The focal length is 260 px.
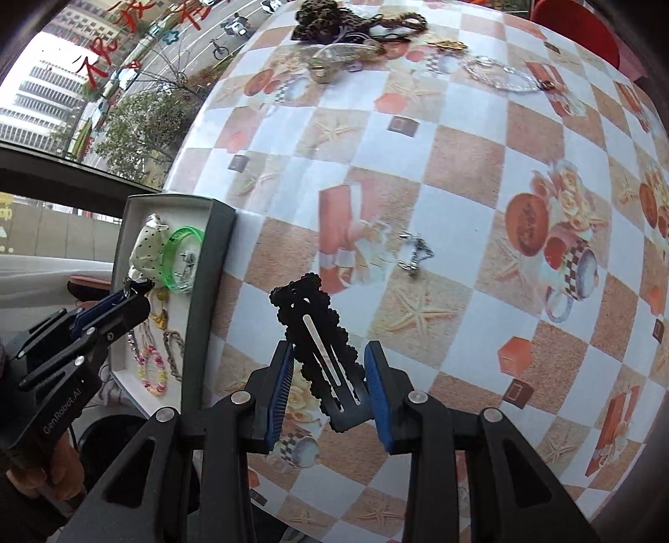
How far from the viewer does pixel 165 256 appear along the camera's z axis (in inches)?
10.47

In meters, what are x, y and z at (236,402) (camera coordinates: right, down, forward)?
(-0.029, 0.037, 0.073)

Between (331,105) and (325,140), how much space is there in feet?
0.16

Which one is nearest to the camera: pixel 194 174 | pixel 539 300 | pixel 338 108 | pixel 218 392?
pixel 539 300

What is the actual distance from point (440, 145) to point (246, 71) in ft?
1.01

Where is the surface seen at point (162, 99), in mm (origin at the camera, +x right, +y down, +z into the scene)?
(-1919, -2171, 1922)

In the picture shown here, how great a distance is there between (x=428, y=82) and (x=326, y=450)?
375mm

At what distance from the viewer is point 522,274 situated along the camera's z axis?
0.16 meters

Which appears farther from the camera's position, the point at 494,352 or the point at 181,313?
the point at 181,313

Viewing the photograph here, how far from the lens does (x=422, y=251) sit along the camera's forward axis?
187 millimetres

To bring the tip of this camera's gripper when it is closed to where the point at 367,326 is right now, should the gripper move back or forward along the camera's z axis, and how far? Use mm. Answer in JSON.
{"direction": "forward", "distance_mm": 70}

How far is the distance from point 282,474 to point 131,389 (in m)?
0.27

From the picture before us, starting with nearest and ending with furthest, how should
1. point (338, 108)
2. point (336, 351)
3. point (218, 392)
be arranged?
point (336, 351)
point (338, 108)
point (218, 392)

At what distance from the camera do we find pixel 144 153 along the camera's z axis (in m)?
2.14

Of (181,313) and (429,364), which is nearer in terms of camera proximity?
(429,364)

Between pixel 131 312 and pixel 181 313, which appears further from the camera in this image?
pixel 181 313

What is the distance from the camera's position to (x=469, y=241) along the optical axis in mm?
174

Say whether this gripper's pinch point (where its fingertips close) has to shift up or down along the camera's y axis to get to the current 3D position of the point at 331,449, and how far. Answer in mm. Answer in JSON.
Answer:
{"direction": "down", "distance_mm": 114}

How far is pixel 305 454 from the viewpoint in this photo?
210 mm

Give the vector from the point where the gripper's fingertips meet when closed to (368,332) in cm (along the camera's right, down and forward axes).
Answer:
(3.1, 0.1, 6.9)

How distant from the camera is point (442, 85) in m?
0.18

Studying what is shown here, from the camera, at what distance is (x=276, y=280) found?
0.753 feet

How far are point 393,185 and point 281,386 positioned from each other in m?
0.18

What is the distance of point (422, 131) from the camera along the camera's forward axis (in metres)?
0.19

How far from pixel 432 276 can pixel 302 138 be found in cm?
18.4

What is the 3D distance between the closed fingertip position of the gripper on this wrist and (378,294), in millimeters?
84

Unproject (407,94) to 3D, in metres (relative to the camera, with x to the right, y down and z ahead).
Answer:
(0.079, -0.189, 0.193)
